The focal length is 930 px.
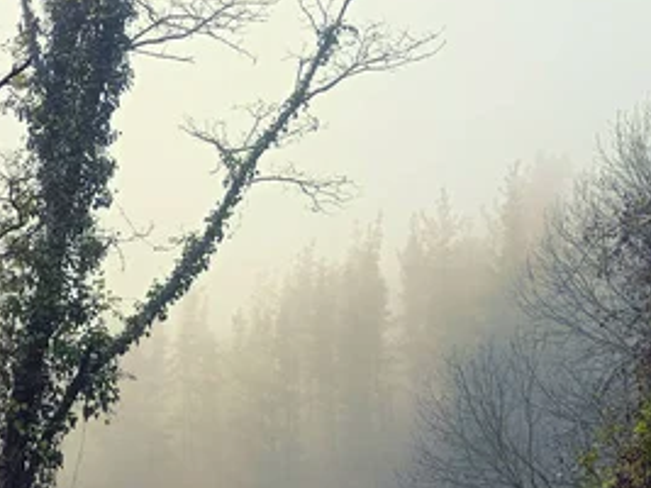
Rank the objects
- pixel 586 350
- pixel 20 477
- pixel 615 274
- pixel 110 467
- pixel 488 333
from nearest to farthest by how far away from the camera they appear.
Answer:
pixel 20 477 → pixel 615 274 → pixel 586 350 → pixel 488 333 → pixel 110 467

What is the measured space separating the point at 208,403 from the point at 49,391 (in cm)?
3121

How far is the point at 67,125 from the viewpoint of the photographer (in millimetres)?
7509

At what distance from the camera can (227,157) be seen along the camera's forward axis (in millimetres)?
8553

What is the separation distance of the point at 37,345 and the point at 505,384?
11989mm

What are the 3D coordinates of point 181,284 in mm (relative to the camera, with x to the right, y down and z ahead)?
(-1249, 347, 7967)

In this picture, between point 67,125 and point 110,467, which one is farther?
point 110,467

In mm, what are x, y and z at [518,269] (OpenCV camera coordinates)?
(5050, 760, 25866)

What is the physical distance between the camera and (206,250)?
8.09 metres

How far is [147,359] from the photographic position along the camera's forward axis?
35161 millimetres

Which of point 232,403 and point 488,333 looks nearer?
point 488,333

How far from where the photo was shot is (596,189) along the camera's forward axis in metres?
17.9

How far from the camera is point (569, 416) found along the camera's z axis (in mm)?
15297

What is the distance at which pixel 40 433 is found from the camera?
6.90m

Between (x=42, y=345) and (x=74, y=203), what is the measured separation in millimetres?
1191

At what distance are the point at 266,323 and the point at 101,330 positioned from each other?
104 feet

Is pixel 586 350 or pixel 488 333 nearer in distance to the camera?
pixel 586 350

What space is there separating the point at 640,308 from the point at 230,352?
3100 cm

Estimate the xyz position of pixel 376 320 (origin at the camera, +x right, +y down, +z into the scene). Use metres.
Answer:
(1.95, 3.08, 37.22)

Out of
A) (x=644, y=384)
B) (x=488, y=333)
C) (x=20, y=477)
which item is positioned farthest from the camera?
(x=488, y=333)

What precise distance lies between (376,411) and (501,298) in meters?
7.97

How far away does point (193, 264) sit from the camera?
803 cm

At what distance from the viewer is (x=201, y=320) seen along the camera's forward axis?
40181 millimetres
